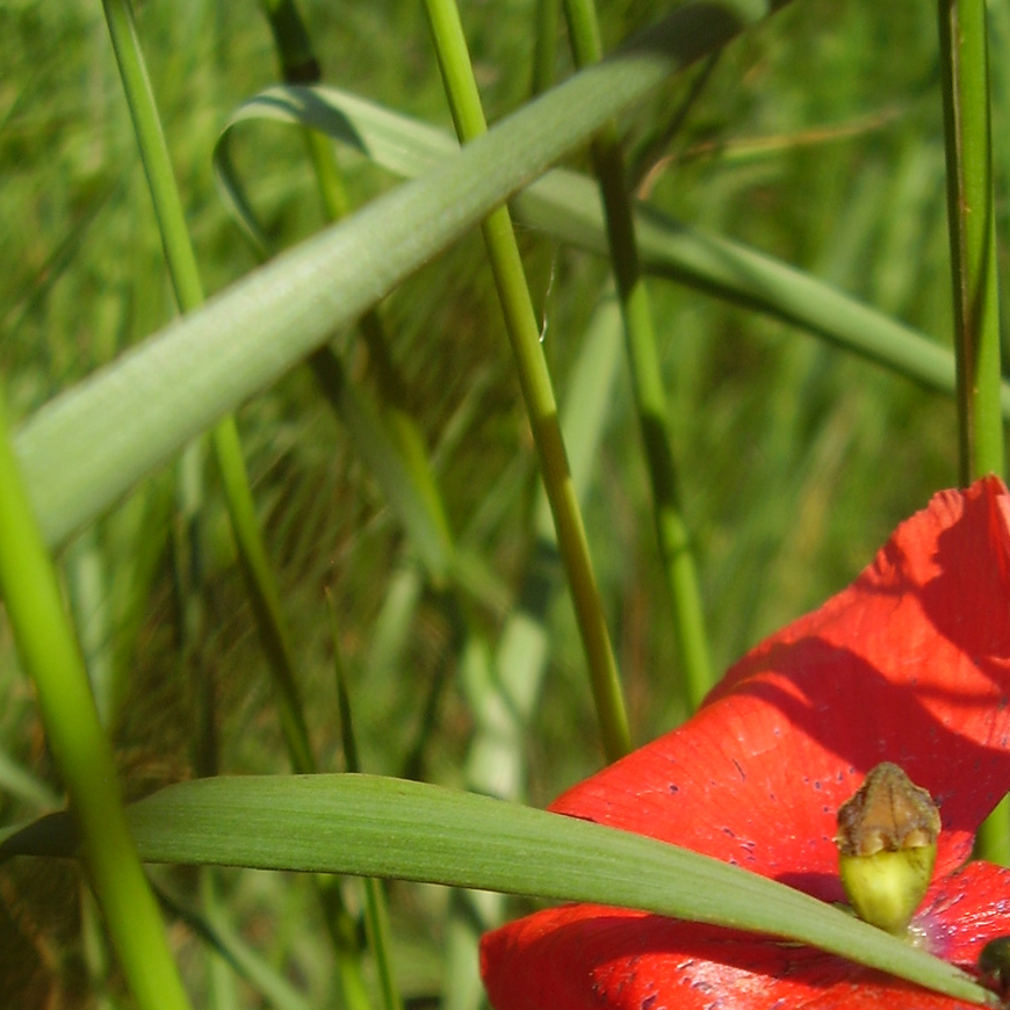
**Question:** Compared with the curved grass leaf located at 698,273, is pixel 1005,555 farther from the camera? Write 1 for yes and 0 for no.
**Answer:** 0

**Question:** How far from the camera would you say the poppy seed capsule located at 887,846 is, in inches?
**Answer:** The poppy seed capsule located at 887,846 sits about 5.2 inches away.

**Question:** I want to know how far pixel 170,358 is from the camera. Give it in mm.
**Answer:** Roughly 103 millimeters from the viewpoint.

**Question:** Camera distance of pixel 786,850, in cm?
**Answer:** Maybe 15.2 centimeters.

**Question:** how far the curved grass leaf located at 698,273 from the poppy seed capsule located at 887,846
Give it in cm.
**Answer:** Close to 7.7 centimeters.

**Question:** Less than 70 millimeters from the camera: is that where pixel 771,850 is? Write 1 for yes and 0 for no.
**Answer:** 0

